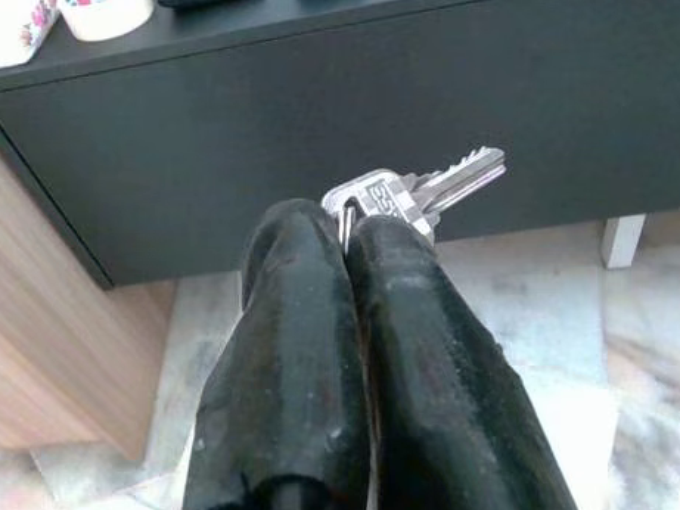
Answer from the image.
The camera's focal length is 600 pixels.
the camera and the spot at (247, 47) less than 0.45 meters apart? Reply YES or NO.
NO
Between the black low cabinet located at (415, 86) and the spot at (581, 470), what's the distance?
Roughly 0.557 meters.
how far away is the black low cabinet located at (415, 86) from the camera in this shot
0.622 meters, roughly.
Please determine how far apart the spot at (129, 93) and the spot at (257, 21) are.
Best guess: 0.159 meters.
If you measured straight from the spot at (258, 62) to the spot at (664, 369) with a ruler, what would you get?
Straight line: 0.717 meters.
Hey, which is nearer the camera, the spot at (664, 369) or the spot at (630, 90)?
Looks like the spot at (630, 90).
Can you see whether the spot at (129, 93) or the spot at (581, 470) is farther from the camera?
The spot at (581, 470).
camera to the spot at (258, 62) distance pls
Approximately 0.595 meters.
